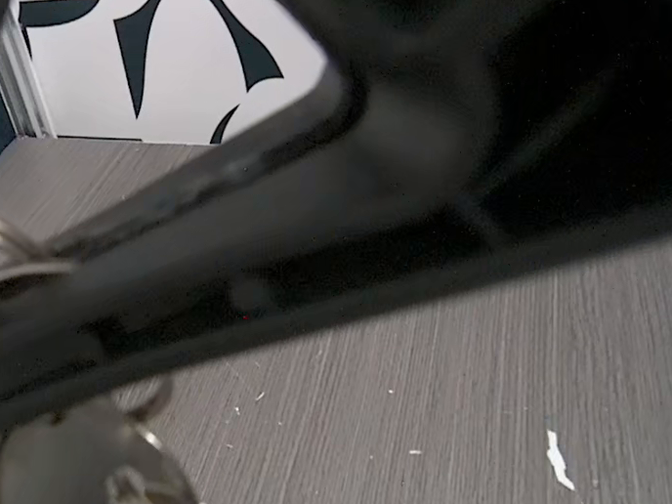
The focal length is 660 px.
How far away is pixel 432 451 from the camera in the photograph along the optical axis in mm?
397

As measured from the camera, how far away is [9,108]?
73.1cm

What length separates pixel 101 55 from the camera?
27.76 inches

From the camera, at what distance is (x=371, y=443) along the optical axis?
15.76 inches

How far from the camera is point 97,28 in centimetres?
68.6

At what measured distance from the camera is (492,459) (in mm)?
394

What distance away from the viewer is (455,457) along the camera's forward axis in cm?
39.4

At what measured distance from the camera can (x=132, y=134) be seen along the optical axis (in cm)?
75.8

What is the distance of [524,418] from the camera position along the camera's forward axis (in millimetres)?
415
